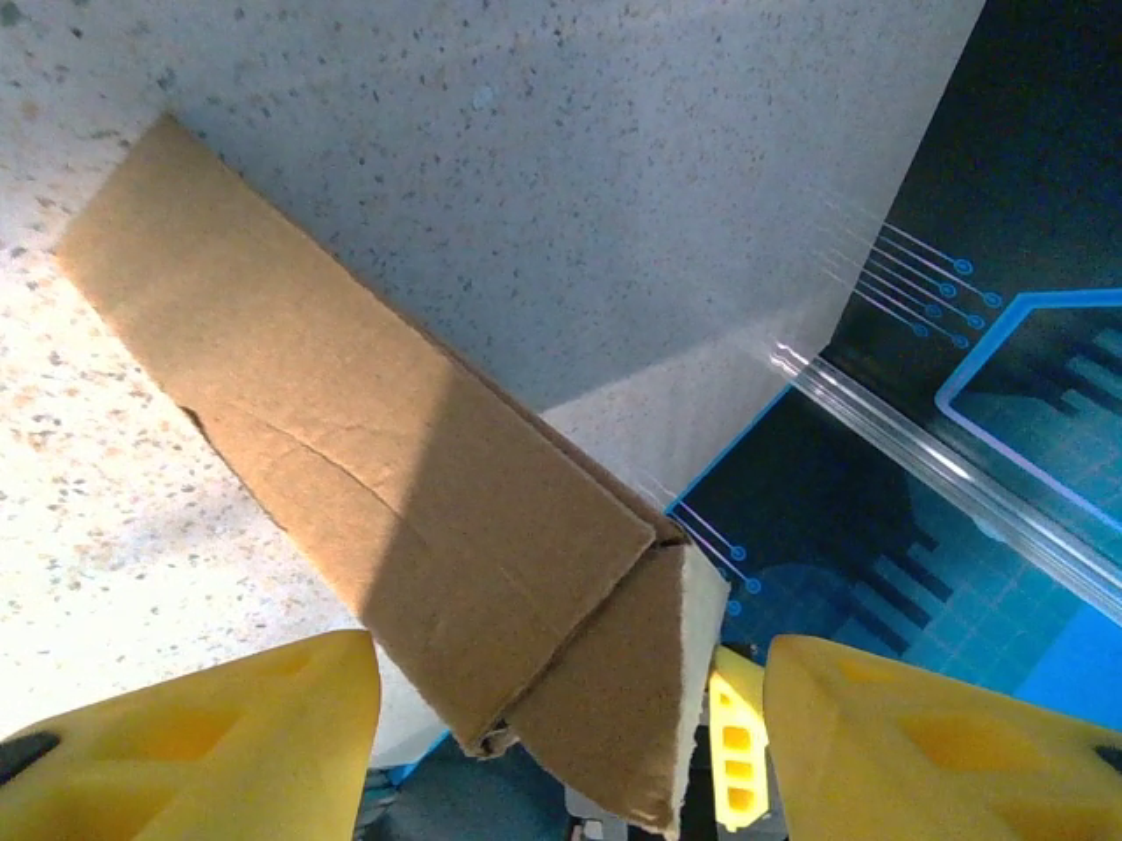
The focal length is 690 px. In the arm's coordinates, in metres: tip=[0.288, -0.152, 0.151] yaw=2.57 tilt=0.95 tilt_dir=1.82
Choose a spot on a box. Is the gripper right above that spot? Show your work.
Box: pixel (353, 456)
Going straight down, the gripper lands at: (517, 616)
Offset right in the picture: about -0.001 m
Offset up in the picture: about -0.002 m
Picture right, in the arm's axes = (cos(yaw), sin(yaw)) = (cos(2.57), sin(2.57)) = (-0.841, 0.541)
Picture up, in the arm's axes = (-sin(yaw), cos(yaw)) = (-0.541, -0.841)
Move = offset right * picture right + offset up * picture up = -0.001 * (-0.841, 0.541) + (-0.002) * (-0.541, -0.841) = (0.002, 0.001) m
New position = tip + move = (0.288, -0.152) + (0.002, 0.001) = (0.290, -0.151) m
Length of the move = sqrt(0.002^2 + 0.001^2) = 0.002 m
Lined up (within 0.02 m)? 0.002 < 0.02, so yes
